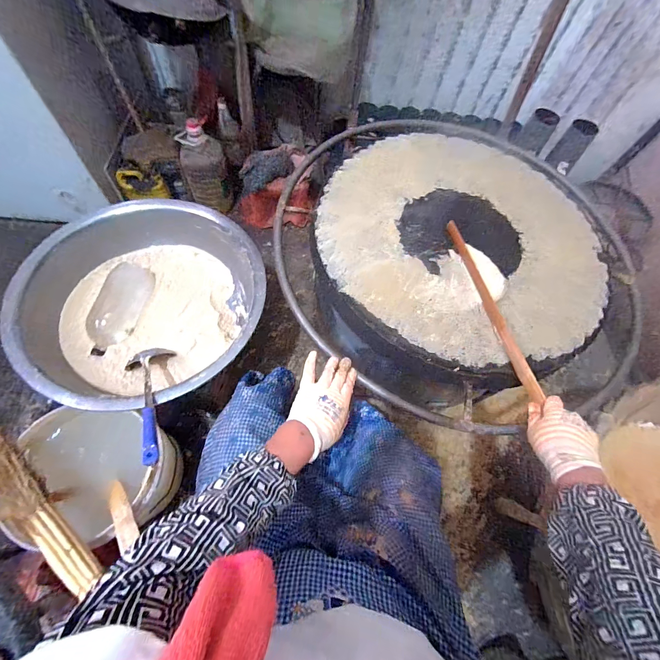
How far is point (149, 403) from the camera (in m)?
0.612
